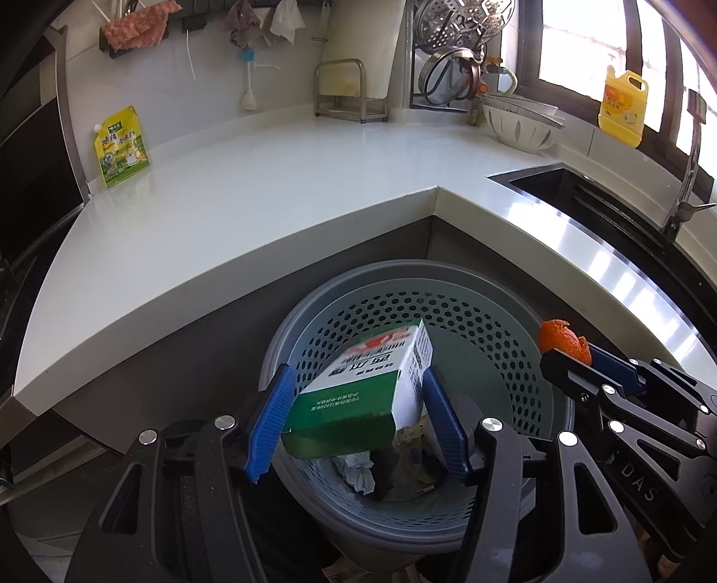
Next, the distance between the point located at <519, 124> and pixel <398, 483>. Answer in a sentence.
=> Measured point to point, the point located at <519, 124> and pixel <398, 483> are 699 mm apart.
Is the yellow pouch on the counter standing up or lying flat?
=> Standing up
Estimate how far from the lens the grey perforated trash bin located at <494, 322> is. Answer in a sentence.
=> The z-distance from the camera to the grey perforated trash bin located at <494, 322> is 274 mm.
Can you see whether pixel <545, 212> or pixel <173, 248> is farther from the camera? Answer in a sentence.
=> Of pixel <545, 212> and pixel <173, 248>, the more remote from the camera is pixel <545, 212>.
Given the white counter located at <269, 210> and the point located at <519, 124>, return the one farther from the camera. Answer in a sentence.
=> Looking at the white counter located at <269, 210> and the point located at <519, 124>, the one further back is the point located at <519, 124>.
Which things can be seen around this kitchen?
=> There is a white counter, a dark sink with a faucet, a grey bin, a green and white box, a yellow pouch, a yellow jug, hanging cloths and robot grippers.
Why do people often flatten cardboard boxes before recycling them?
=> Flattened boxes take up much less space.
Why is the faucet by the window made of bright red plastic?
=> It isn't red; it's silvery metal
